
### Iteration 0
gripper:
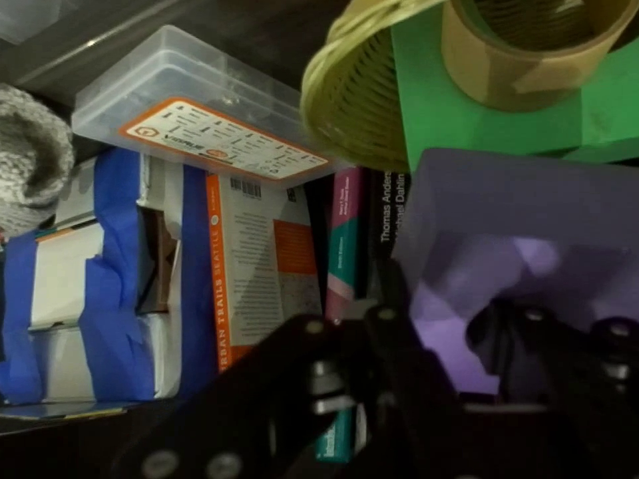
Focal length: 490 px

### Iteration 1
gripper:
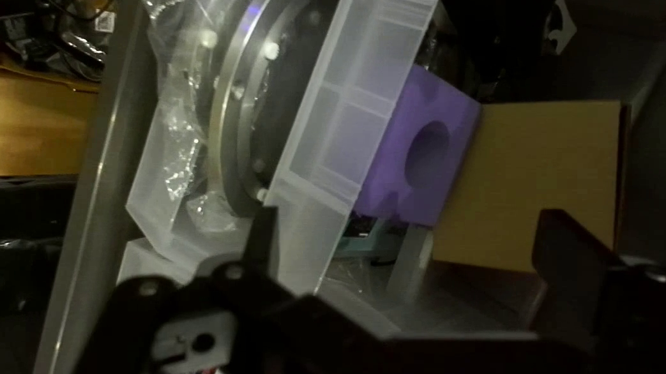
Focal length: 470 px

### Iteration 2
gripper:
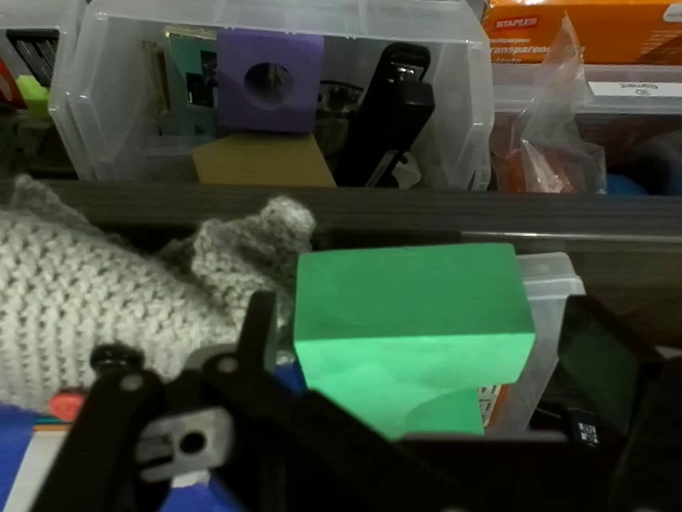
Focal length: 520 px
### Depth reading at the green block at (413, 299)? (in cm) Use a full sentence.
The green block at (413, 299) appears at a camera distance of 16.5 cm.

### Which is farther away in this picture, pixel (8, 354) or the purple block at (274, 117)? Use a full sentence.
In terms of distance to the camera, between pixel (8, 354) and the purple block at (274, 117) the larger belongs to the purple block at (274, 117).

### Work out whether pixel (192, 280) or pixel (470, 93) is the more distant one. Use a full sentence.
Of pixel (192, 280) and pixel (470, 93), the one with the larger depth is pixel (470, 93).

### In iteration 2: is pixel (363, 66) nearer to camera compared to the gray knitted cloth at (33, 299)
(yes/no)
no

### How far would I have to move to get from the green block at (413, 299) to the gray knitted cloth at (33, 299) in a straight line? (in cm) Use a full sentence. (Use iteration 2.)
The segment joining the green block at (413, 299) and the gray knitted cloth at (33, 299) has a length of 12.1 cm.

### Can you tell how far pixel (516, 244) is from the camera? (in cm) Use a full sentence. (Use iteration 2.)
The depth at pixel (516, 244) is 22.3 cm.

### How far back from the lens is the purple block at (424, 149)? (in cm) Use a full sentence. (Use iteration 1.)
The purple block at (424, 149) lies at roughly 24.8 cm from the camera.

